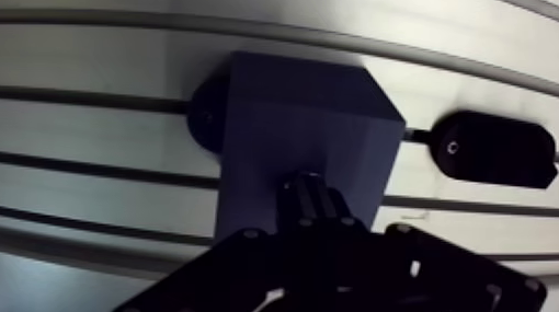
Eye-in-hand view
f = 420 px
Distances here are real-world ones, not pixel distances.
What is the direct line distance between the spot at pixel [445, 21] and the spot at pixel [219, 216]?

6.4 inches

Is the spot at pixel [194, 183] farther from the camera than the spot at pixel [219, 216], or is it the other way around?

the spot at pixel [194, 183]

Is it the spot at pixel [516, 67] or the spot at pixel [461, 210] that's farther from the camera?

the spot at pixel [461, 210]

